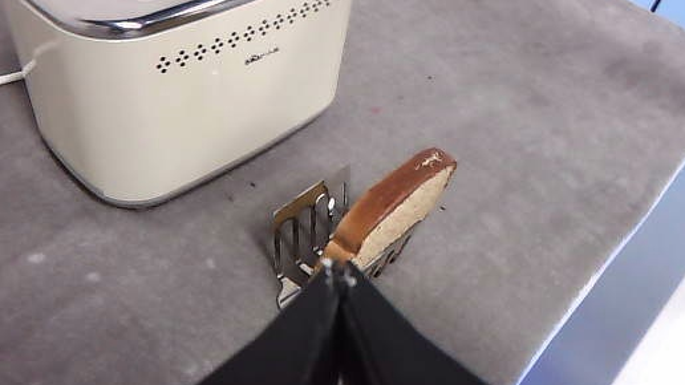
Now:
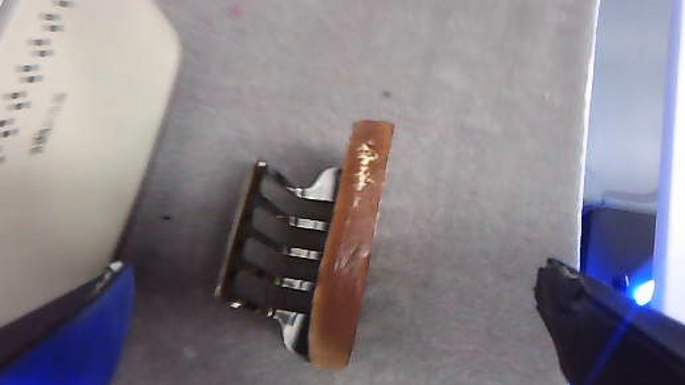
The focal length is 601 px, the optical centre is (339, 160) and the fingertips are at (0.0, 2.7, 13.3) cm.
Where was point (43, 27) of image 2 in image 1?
[299, 7]
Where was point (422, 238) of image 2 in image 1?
[412, 300]
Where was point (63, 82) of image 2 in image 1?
[282, 44]
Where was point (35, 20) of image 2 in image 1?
[300, 0]
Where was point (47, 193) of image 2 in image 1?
[229, 90]
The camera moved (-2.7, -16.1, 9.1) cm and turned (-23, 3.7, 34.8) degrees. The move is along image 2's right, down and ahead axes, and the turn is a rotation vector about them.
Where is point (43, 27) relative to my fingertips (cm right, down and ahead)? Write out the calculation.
Same point in image 1: (299, 7)
Lens distortion: small
Without the rotation = (299, 7) rotated by (23, -3.7, -34.8) degrees = (71, -204)
Parallax in y = -204 − 27 = -231 px
Pixels from centre = -204 − 160 = -364 px
Depth = (focal length × move down − pixels from centre × move ahead) ÷ parallax = (601 × (-16.1) − (-364) × 9.1) ÷ (-231) = (-9676.1 − (-3312.4)) ÷ (-231) = -6363.7 ÷ (-231) = 27.5 cm
Right of the camera = (x − centre x) × depth ÷ focal length = (43 − 339) × 27.5 ÷ 601 = -13.5 cm
Down from the camera = (y − centre y) × depth ÷ focal length = (27 − 160) × 27.5 ÷ 601 = -6.1 cm
From the fingertips = (right, down, depth) − fingertips = (-13.5, -6.1, 27.5) − (0.0, 2.7, 13.3) = (-13.5, -8.8, 14.2) cm
Would the fingertips close on that exact spot? no
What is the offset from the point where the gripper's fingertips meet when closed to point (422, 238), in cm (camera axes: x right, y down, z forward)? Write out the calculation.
Same point in image 1: (412, 300)
Lens distortion: small
Without the rotation = (412, 300) rotated by (23, -3.7, -34.8) degrees = (369, 15)
Parallax in y = 15 − 238 = -223 px
Pixels from centre = 15 − 160 = -145 px
Depth = (focal length × move down − pixels from centre × move ahead) ÷ parallax = (601 × (-16.1) − (-145) × 9.1) ÷ (-223) = (-9676.1 − (-1319.5)) ÷ (-223) = -8356.6 ÷ (-223) = 37.5 cm
Right of the camera = (x − centre x) × depth ÷ focal length = (422 − 339) × 37.5 ÷ 601 = 5.2 cm
Down from the camera = (y − centre y) × depth ÷ focal length = (238 − 160) × 37.5 ÷ 601 = 4.9 cm
From the fingertips = (right, down, depth) − fingertips = (5.2, 4.9, 37.5) − (0.0, 2.7, 13.3) = (5.2, 2.2, 24.2) cm
Would the fingertips close on that exact spot? no
